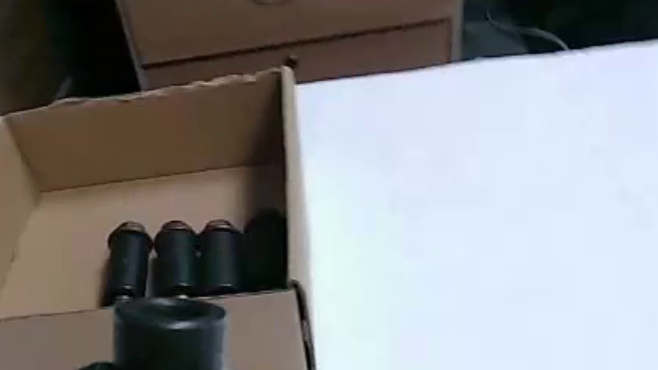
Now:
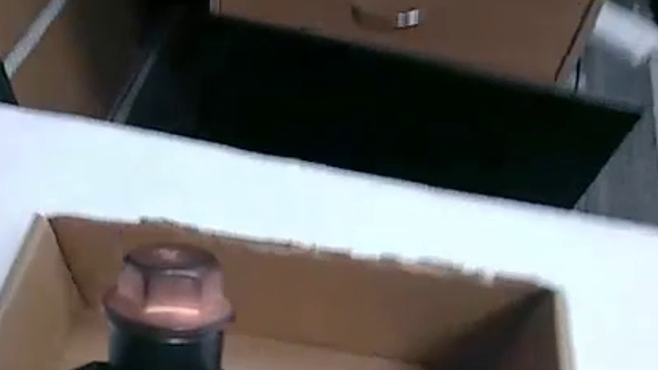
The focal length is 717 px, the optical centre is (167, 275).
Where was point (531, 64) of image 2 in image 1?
hidden
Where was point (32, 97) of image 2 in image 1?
hidden
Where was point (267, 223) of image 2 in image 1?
hidden
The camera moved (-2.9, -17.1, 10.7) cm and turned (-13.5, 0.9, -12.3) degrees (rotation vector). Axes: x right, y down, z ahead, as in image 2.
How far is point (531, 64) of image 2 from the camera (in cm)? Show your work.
Match in image 1: hidden, so can't triangulate
Depth ≈ 78.5 cm
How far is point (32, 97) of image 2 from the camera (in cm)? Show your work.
Match in image 1: hidden, so can't triangulate
Depth ≈ 92.5 cm
